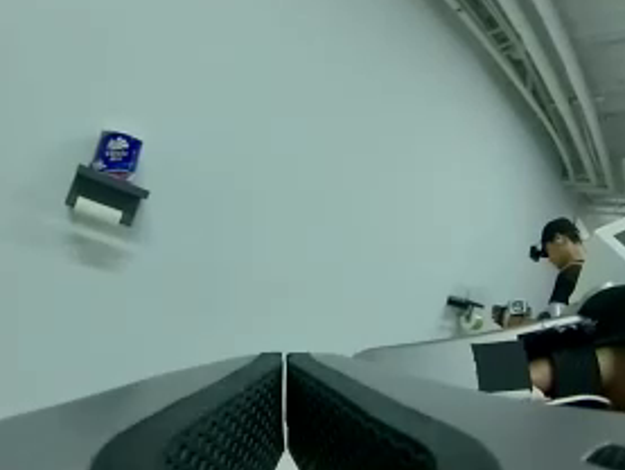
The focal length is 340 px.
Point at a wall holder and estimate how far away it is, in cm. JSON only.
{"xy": [113, 190], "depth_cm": 77.1}
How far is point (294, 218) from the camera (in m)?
1.08
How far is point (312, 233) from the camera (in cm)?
112.3
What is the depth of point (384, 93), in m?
1.32
